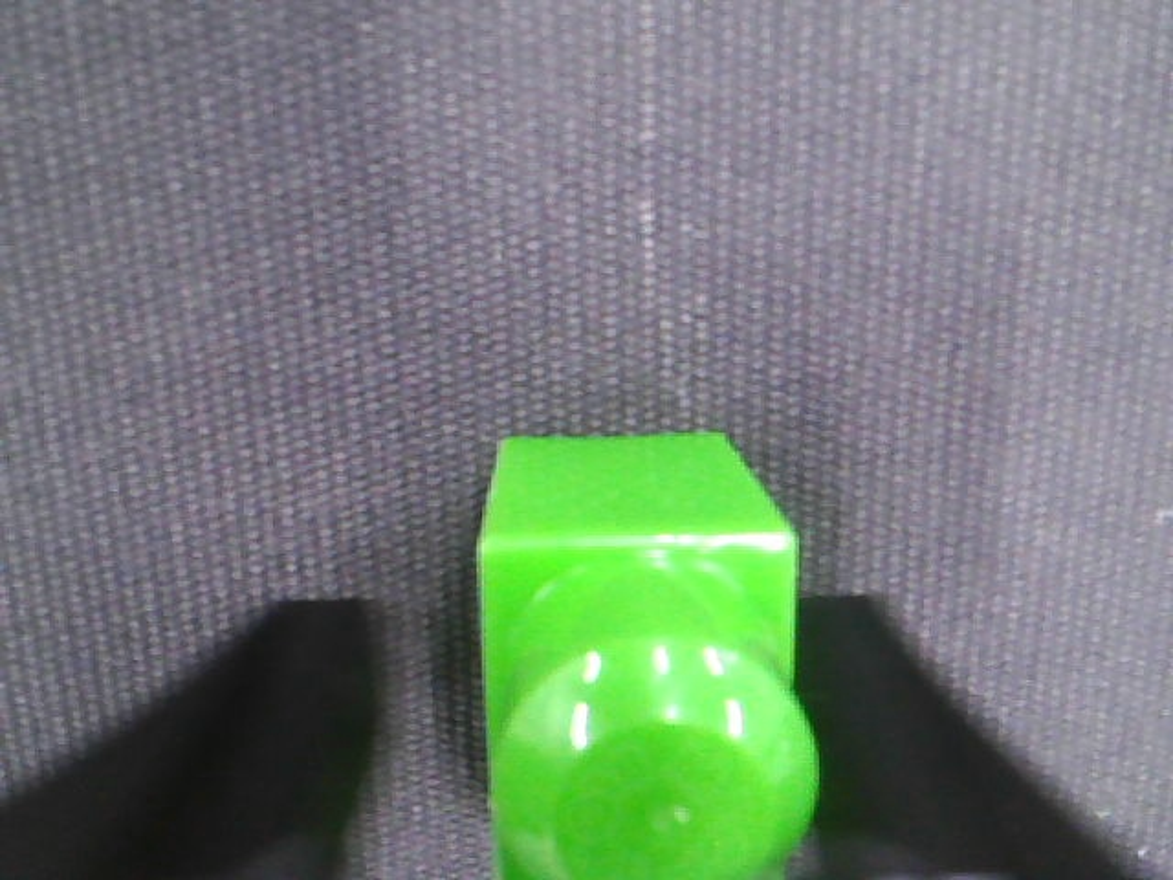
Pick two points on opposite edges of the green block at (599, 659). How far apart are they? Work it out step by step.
Real span ≈ 2.9 cm
Edges: (485, 664), (793, 652)
Span in pixels = √((793 − 485)² + (664 − 652)²) = 308 px
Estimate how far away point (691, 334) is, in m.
0.116
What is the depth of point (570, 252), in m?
0.114
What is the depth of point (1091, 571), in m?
0.122
